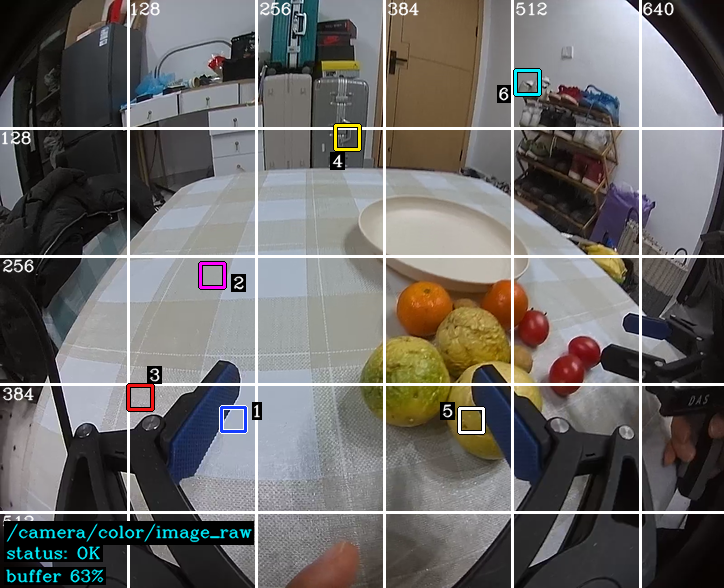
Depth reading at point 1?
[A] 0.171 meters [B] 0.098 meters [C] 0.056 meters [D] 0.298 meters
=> [A] 0.171 meters
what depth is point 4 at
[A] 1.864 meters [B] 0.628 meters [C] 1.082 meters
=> [A] 1.864 meters
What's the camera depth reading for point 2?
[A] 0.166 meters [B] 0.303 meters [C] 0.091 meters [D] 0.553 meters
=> [B] 0.303 meters
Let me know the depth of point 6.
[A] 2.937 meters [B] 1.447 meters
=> [B] 1.447 meters
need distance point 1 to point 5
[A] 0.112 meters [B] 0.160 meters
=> [B] 0.160 meters
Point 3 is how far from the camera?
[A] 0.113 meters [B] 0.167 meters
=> [B] 0.167 meters
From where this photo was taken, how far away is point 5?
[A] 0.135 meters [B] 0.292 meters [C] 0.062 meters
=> [A] 0.135 meters
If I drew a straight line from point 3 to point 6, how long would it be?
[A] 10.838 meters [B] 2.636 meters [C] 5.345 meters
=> [B] 2.636 meters
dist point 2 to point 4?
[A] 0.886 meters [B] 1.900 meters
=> [B] 1.900 meters
